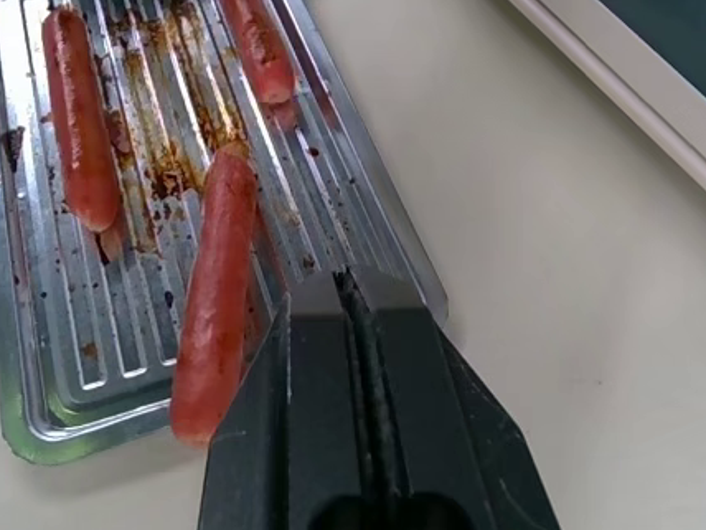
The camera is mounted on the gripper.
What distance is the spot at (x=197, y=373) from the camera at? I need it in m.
0.188 m

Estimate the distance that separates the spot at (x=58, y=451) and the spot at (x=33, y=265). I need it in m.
0.068 m

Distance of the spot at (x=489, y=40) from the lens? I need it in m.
0.306 m

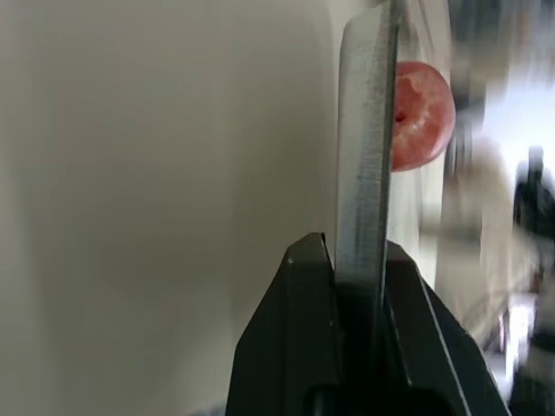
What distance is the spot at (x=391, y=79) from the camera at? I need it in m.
0.061 m

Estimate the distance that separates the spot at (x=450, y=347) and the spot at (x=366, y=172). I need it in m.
0.027 m

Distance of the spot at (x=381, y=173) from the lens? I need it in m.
0.061 m

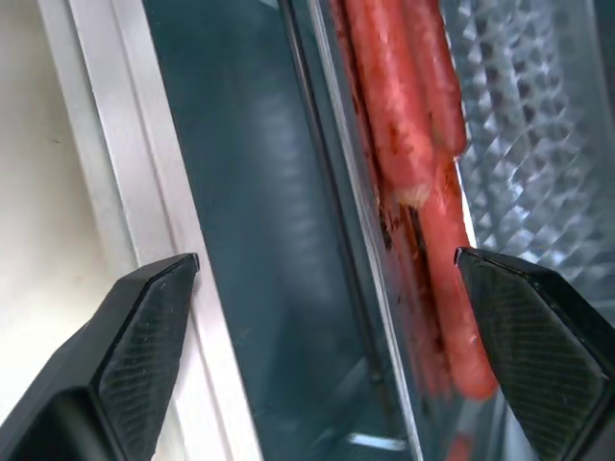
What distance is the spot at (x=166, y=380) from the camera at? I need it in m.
0.078 m

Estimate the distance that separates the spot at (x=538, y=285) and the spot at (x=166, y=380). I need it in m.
0.076 m

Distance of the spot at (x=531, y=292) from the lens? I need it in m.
0.070 m

